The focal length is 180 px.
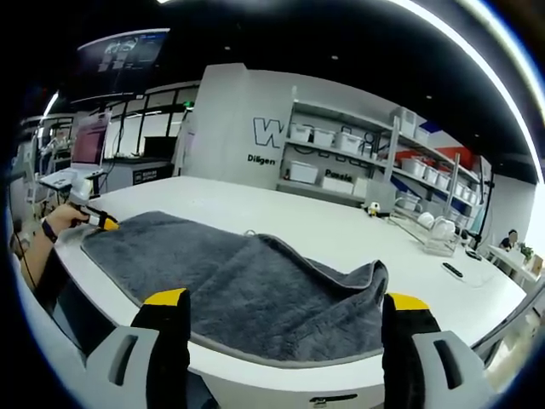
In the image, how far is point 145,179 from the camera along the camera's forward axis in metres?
2.00

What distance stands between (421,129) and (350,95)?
1338mm

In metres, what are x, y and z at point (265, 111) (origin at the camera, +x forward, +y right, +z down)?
(2.628, -0.294, -1.666)

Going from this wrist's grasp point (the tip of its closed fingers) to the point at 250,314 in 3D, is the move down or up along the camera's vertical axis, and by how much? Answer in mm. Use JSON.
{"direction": "down", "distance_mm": 93}

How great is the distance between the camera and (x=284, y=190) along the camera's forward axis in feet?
9.23

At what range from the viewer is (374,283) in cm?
28.6

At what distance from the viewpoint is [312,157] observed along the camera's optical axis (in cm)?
279.4

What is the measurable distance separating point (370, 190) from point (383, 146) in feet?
4.08

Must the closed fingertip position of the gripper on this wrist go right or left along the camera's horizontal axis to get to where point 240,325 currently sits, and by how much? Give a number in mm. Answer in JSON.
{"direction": "left", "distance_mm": 69}

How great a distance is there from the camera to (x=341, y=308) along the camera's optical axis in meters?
0.25

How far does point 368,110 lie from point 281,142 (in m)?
1.64

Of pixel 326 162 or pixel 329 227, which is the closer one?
pixel 329 227

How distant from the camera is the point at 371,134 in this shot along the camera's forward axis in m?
2.61

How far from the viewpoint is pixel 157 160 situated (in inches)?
86.41

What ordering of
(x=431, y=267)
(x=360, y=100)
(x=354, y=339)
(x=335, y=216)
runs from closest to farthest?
(x=354, y=339), (x=431, y=267), (x=335, y=216), (x=360, y=100)

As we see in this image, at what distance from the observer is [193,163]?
107.11 inches

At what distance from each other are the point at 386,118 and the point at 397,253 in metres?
3.00

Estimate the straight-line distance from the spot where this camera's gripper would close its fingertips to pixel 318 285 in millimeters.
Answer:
228

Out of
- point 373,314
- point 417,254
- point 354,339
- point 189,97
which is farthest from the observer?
point 189,97

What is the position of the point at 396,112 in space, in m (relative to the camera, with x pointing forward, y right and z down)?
(2.107, 1.784, -1.585)

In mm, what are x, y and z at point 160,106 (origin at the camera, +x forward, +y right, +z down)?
(3050, -2974, -2585)

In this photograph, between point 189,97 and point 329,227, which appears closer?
point 329,227

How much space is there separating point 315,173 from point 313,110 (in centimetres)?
94.0

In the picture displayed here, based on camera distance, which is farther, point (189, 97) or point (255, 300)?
point (189, 97)

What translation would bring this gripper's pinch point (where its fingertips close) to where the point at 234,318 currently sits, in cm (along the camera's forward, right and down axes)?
(8.9, -7.9, 9.3)

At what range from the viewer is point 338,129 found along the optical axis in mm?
2639

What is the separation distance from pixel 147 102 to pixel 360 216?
5.28 meters
